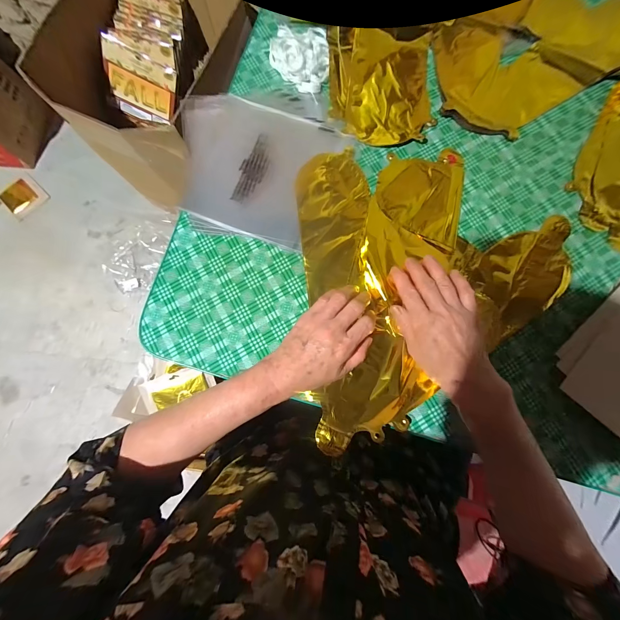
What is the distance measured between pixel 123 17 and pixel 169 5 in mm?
132

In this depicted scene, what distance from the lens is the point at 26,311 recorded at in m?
1.05

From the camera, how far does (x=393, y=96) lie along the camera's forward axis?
407mm

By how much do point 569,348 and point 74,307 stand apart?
145.6cm

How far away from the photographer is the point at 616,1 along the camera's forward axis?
1.378ft

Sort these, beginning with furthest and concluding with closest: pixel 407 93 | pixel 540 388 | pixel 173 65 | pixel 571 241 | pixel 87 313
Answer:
pixel 87 313 → pixel 173 65 → pixel 407 93 → pixel 571 241 → pixel 540 388

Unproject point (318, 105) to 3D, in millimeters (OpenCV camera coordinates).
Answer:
(13, -315, 402)

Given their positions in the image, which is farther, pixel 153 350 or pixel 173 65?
pixel 173 65

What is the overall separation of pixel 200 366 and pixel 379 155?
1.314ft

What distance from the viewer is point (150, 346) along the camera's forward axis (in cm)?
34.9

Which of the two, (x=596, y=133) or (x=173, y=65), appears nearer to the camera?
(x=596, y=133)

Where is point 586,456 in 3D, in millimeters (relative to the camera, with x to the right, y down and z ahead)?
(336, 178, 317)

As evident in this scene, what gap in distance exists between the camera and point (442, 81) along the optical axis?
16.27 inches

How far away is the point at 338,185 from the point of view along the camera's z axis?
370 millimetres

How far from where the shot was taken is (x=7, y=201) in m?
1.12

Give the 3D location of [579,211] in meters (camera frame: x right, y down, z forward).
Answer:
(0.387, -0.141, 0.374)

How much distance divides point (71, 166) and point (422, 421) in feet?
5.14

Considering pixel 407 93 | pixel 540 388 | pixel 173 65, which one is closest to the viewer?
pixel 540 388

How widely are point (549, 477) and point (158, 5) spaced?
1.27 metres

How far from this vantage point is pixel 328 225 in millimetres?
370

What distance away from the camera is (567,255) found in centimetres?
36.5

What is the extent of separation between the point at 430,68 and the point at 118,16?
0.88 metres

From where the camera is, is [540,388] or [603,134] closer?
[540,388]
